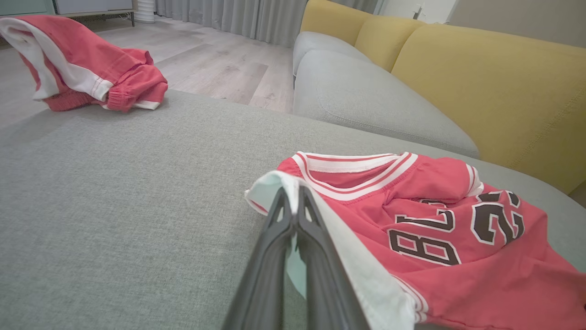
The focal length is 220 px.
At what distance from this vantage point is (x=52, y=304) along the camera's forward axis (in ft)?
0.429

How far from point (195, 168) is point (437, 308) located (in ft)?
0.832

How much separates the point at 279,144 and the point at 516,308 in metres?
0.302

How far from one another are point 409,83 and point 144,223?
1441mm

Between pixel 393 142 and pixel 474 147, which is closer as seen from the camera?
pixel 393 142

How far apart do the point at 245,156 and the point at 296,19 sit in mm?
3571

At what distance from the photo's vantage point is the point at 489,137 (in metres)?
0.710

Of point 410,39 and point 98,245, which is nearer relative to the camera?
point 98,245

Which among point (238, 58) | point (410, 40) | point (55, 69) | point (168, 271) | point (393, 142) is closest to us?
point (168, 271)

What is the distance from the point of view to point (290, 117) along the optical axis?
16.80 inches

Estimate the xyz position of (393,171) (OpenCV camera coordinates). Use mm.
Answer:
(114, -4, 254)

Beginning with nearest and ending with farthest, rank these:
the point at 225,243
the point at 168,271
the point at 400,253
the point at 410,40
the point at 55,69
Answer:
the point at 168,271, the point at 225,243, the point at 400,253, the point at 55,69, the point at 410,40

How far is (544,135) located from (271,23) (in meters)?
3.431

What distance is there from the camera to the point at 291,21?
3127 mm

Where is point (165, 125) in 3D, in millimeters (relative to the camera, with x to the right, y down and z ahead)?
(-172, -67, 298)

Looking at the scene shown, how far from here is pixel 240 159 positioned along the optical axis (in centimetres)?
27.0

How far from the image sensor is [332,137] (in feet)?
1.243

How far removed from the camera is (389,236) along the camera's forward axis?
0.212 m

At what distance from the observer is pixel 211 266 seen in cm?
17.0

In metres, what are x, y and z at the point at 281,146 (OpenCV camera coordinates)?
(-0.016, -0.040, 0.314)

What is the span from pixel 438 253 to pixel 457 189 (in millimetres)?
84

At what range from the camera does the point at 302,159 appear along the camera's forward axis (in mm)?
240

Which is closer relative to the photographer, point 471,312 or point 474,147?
point 471,312
